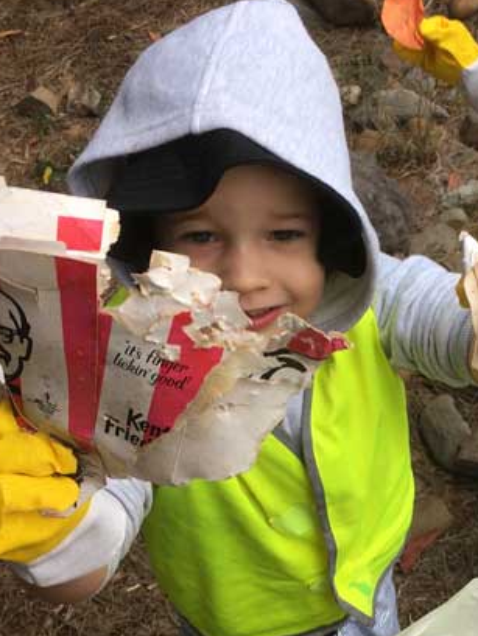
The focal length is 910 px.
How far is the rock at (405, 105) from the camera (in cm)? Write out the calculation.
Opposite edges: (350, 117), (444, 108)
Physical span: about 31.7 cm
Span in the image = sqrt((444 - 350)^2 + (117 - 108)^2) = 94 px
Distance from the camera = focal length * physical span / span in the image = 910 * 31.7 / 94 = 306.9 cm
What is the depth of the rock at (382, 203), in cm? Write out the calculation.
Opposite edges: (360, 152), (406, 255)
Physical span: about 33.4 cm
Span in the image = sqrt((406 - 360)^2 + (255 - 152)^2) = 113 px
Distance from the camera = focal length * physical span / span in the image = 910 * 33.4 / 113 = 269.0 cm
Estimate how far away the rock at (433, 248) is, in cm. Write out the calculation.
Opposite edges: (411, 246), (458, 246)
Physical span: about 13.9 cm
Span in the image = 458 - 411 = 47 px
Distance from the camera = focal length * physical span / span in the image = 910 * 13.9 / 47 = 269.1 cm
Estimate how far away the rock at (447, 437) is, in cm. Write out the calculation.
Opposite edges: (422, 402), (458, 460)
Physical span: about 17.8 cm
Span in the image = sqrt((458 - 422)^2 + (460 - 402)^2) = 68 px
Distance from the camera = focal length * physical span / span in the image = 910 * 17.8 / 68 = 238.2 cm
